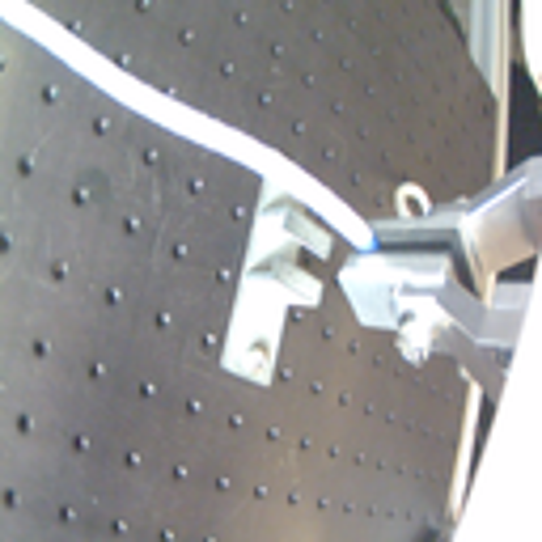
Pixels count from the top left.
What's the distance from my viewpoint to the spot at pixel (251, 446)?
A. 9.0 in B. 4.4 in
A.
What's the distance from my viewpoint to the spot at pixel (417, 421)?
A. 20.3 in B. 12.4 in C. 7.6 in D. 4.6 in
B.
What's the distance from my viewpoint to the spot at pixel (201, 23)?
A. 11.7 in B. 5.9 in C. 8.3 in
C.
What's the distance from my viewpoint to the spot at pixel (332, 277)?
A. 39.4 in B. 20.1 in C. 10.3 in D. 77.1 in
C.
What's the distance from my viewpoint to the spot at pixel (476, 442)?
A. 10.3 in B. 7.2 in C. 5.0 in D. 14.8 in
D.
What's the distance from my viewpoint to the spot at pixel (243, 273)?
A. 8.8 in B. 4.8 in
A.
